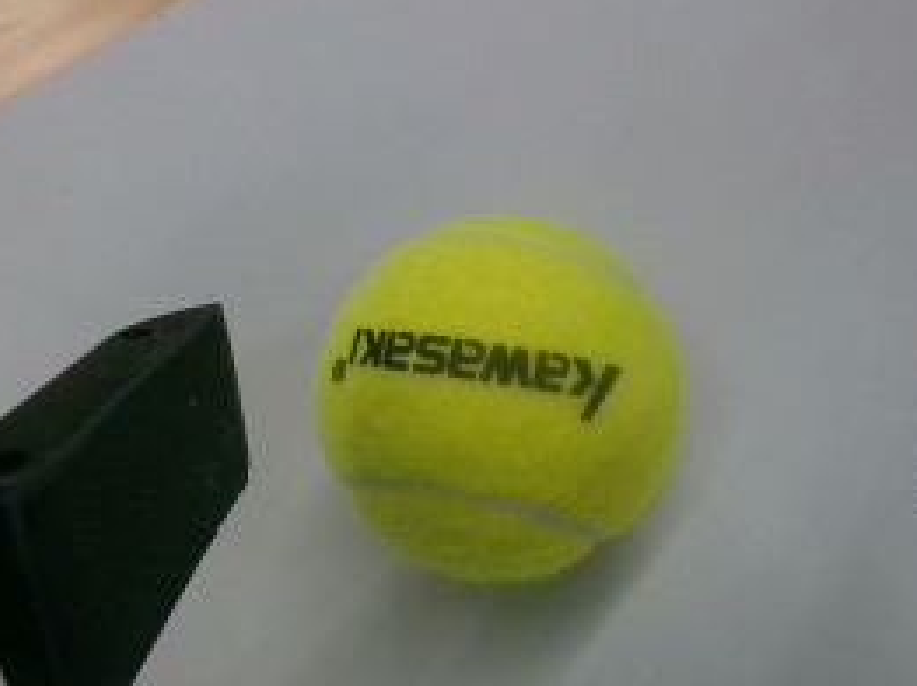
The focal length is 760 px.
1. Would the tennis ball go between two walls 10 cm apart? True or false?
True
